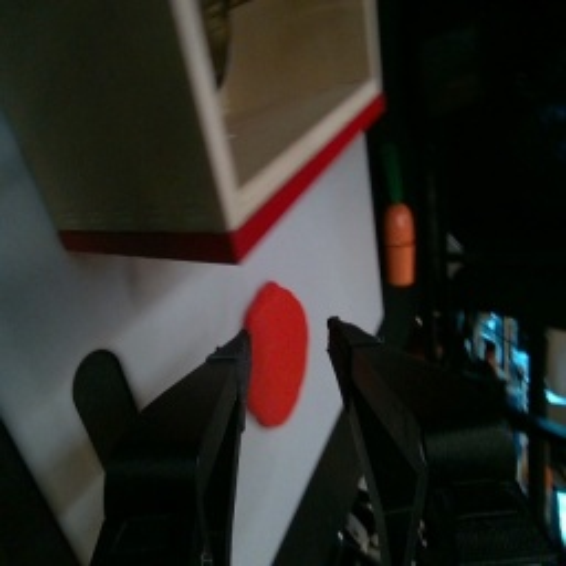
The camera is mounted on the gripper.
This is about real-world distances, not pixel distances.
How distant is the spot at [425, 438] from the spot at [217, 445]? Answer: 0.049 metres.
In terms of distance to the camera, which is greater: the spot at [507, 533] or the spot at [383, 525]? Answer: The spot at [383, 525].
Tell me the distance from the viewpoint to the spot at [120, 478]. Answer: 0.070 metres.
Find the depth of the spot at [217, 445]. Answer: 0.087 metres.
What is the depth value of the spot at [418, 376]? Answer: 0.091 metres.
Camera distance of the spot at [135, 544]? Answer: 0.067 metres.
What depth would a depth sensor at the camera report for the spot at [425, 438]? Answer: 0.072 metres.
